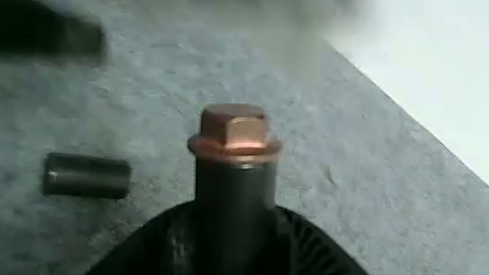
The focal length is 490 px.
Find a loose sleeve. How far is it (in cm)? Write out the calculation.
Position in the image: (86, 176)
Endpoints: (43, 173), (130, 179)
Size in pixels = √((130 - 43)² + (179 - 173)²) = 87 px
Real size ≈ 3.4 cm
Depth = focal length · real size / size in pixels = 490 · 3.4 / 87 = 19.1 cm
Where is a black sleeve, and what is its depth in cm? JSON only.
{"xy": [232, 204], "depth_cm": 10.9}
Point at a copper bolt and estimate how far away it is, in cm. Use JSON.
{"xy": [234, 133], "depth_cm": 11.0}
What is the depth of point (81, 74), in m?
0.26
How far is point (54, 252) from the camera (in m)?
0.19
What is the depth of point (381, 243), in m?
0.29
